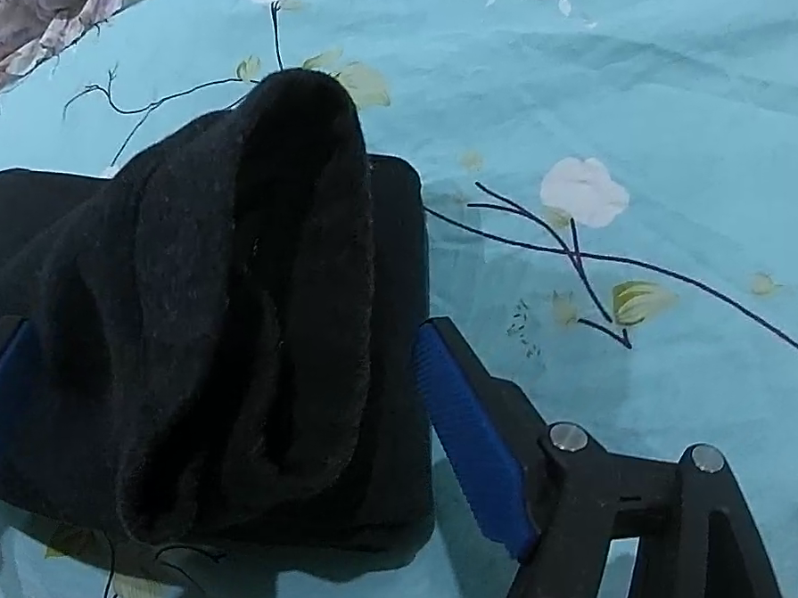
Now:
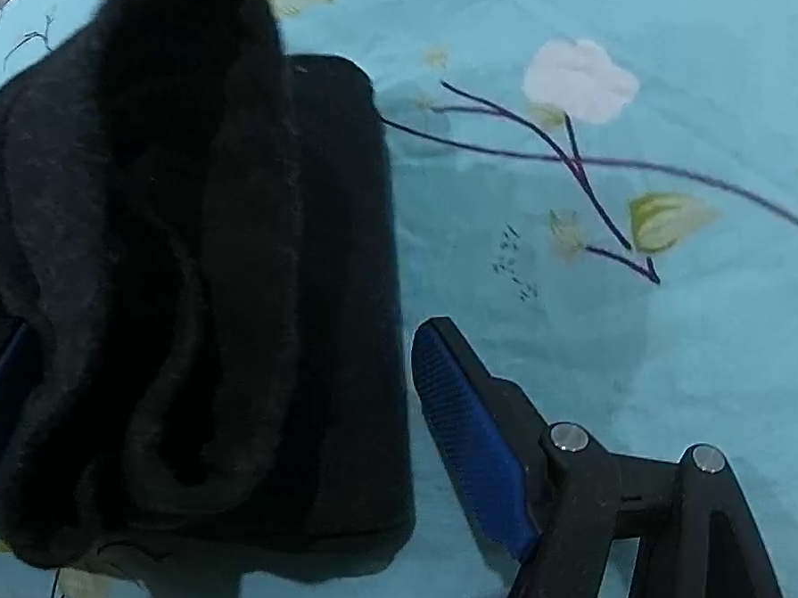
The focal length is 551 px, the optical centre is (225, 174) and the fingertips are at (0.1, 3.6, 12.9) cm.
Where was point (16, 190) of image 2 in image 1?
[145, 237]
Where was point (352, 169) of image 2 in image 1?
[396, 247]
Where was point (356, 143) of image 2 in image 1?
[402, 227]
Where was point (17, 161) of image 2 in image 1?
[151, 216]
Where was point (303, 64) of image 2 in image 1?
[371, 162]
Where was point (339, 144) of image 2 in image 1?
[386, 225]
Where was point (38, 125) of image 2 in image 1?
[178, 192]
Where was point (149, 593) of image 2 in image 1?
[198, 592]
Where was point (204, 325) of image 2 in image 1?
[281, 357]
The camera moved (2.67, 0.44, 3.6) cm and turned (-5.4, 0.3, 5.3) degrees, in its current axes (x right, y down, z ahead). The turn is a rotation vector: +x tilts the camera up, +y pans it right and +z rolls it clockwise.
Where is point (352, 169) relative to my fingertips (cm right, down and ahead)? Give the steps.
Match in image 1: (396, 247)
Lens distortion: too large to triangulate
Estimated depth ≈ 13.7 cm
Right of the camera = (x - centre x) * depth / focal length = (352 - 225) * 13.7 / 551 = 3.2 cm
Down from the camera = (y - centre y) * depth / focal length = (169 - 174) * 13.7 / 551 = -0.1 cm
Offset = (right, down, depth) - fingertips = (3.2, -0.1, 13.7) - (0.1, 3.6, 12.9) = (3.1, -3.7, 0.8) cm
Would closing now pinch that exact spot? no
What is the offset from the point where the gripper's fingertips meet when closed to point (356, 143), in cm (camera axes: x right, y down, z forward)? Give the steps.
Match in image 1: (402, 227)
Lens distortion: too large to triangulate
Estimated depth ≈ 14.1 cm
Right of the camera = (x - centre x) * depth / focal length = (356 - 225) * 14.1 / 551 = 3.4 cm
Down from the camera = (y - centre y) * depth / focal length = (143 - 174) * 14.1 / 551 = -0.8 cm
Offset = (right, down, depth) - fingertips = (3.4, -0.8, 14.1) - (0.1, 3.6, 12.9) = (3.3, -4.4, 1.2) cm
Would closing now pinch that exact spot? no
